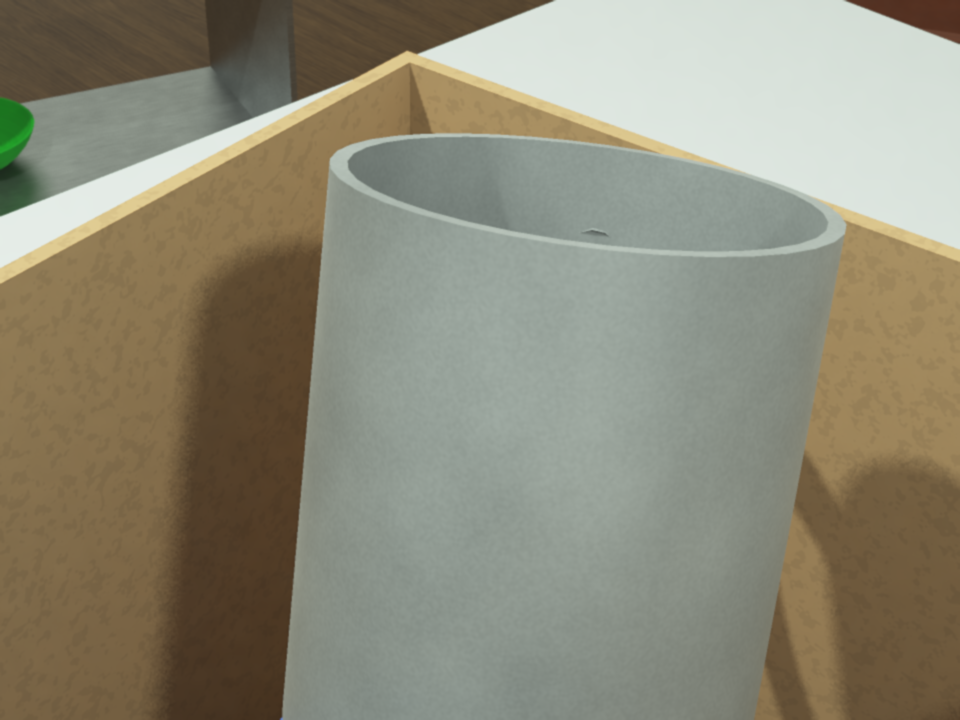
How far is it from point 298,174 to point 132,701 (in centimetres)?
14.0

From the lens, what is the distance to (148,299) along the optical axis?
14.23 inches

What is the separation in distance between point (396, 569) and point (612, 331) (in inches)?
2.14

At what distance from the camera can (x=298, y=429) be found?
428 mm

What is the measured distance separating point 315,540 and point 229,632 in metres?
0.168

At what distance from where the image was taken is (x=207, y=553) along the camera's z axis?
41.6cm

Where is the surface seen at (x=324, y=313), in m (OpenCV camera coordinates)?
(-0.026, -0.008, 0.273)

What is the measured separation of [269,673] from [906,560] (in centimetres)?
18.3

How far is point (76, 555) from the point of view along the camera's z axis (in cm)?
37.4

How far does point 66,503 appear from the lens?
36.5 centimetres

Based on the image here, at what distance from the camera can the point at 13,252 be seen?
73.9 cm

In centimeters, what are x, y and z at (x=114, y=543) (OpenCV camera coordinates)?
(-8.6, 4.3, 38.4)

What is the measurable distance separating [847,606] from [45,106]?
4.954 ft

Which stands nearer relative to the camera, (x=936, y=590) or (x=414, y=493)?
(x=414, y=493)

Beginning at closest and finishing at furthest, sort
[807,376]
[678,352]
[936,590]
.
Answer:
1. [678,352]
2. [807,376]
3. [936,590]

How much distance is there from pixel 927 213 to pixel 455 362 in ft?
1.903

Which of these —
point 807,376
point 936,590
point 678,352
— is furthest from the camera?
point 936,590

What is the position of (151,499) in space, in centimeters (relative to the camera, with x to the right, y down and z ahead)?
(-7.8, 3.3, 38.9)

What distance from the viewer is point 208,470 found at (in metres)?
0.403

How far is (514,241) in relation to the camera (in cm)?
24.0

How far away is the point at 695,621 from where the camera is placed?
0.868 ft

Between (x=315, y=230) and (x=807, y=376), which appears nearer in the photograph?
(x=807, y=376)
